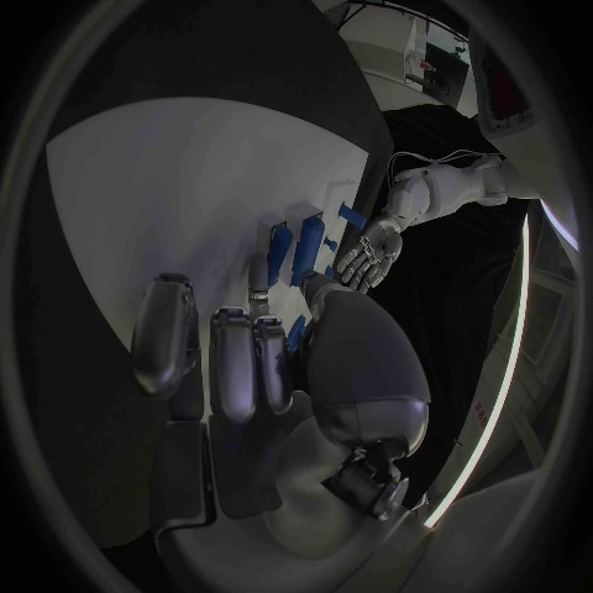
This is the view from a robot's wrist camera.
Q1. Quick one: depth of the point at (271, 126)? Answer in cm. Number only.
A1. 8.5

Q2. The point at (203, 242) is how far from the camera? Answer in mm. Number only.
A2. 88

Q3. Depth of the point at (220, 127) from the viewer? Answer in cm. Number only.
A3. 6.2

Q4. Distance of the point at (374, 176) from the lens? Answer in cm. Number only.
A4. 38.5

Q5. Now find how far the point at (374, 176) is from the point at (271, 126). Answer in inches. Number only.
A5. 16.8

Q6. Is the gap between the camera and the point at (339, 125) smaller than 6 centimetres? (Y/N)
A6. N

